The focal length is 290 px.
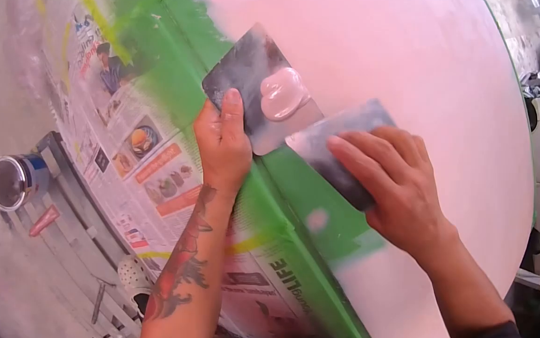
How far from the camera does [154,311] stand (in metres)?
0.275

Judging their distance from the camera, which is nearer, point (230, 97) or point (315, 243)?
point (230, 97)

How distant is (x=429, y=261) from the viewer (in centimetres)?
25.4

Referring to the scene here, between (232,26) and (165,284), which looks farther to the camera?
(232,26)

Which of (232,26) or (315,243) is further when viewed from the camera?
(315,243)

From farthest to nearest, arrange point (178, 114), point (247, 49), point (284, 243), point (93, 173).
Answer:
1. point (93, 173)
2. point (284, 243)
3. point (178, 114)
4. point (247, 49)

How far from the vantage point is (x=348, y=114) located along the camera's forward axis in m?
0.292

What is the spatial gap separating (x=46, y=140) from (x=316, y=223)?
98.8 centimetres

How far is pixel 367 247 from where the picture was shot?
0.445m

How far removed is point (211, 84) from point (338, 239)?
288 mm

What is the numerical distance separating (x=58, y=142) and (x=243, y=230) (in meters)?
0.864

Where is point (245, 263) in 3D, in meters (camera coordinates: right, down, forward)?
(-0.040, 0.149, 0.435)

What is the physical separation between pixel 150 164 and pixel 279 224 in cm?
22.7

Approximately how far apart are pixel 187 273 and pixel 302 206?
0.189 meters

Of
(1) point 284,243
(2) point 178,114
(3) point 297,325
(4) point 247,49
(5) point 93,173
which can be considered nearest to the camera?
(4) point 247,49

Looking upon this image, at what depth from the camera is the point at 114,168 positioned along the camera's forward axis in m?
0.541

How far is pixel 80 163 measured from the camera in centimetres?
71.9

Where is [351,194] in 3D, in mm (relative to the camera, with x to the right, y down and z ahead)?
(71, 23, 245)

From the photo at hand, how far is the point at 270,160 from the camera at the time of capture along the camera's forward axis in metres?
0.390

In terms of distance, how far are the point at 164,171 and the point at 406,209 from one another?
1.131 ft

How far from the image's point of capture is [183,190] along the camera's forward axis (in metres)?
0.423

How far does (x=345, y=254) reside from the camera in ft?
1.414

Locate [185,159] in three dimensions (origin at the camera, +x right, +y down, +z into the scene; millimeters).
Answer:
(-116, -13, 386)
